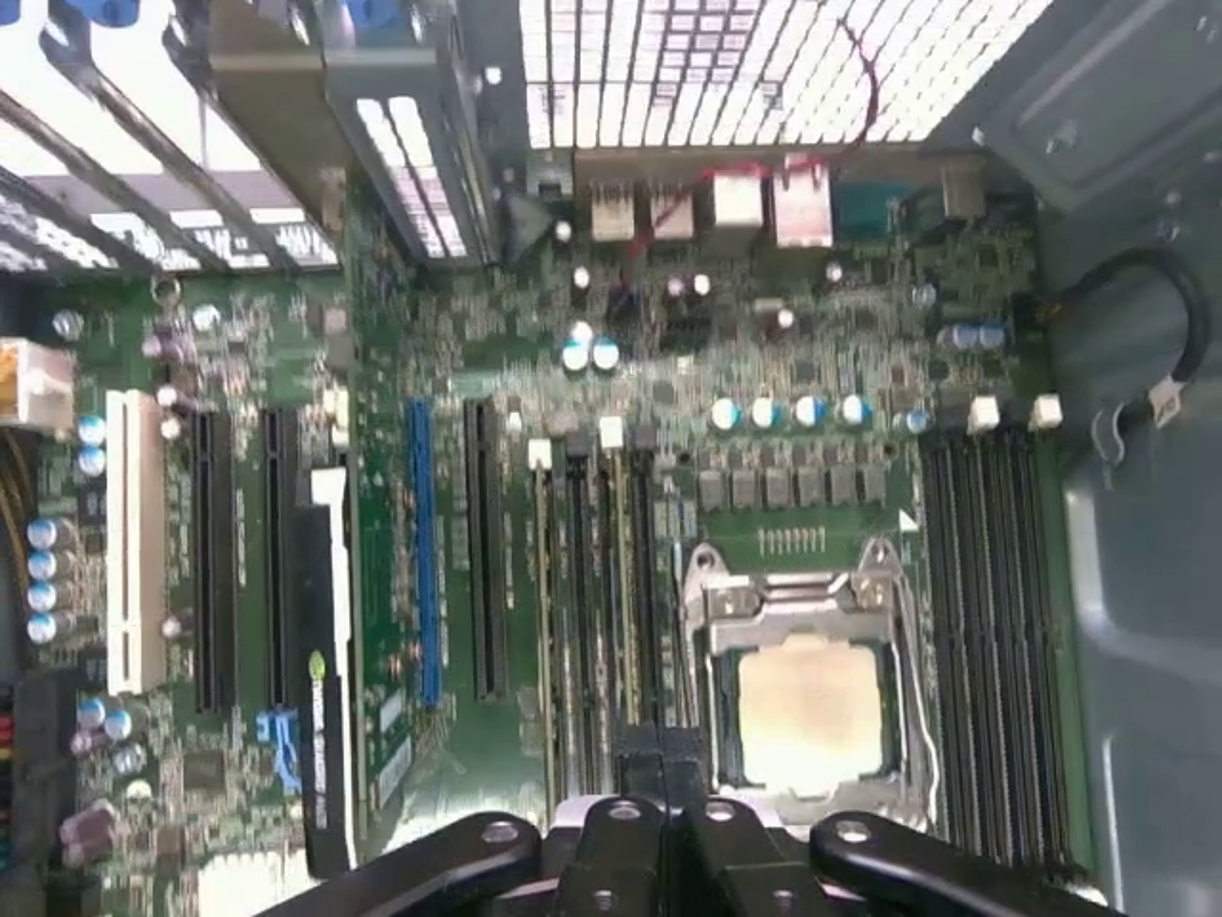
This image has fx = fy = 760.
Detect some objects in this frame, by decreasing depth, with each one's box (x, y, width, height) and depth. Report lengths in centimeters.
green motherboard: [38, 187, 1010, 730]; 23.4 cm
red wire: [621, 17, 259, 266]; 21.8 cm
black cable: [1056, 246, 156, 190]; 19.5 cm

